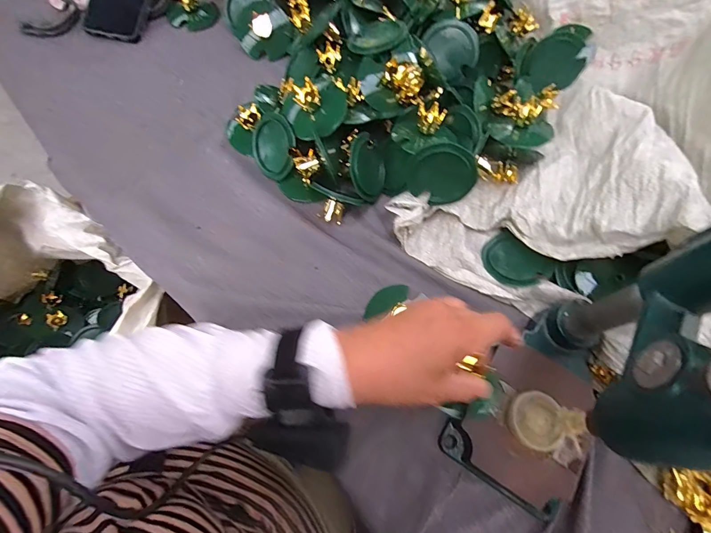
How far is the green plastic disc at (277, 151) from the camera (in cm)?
43.3
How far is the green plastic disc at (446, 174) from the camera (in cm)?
38.6
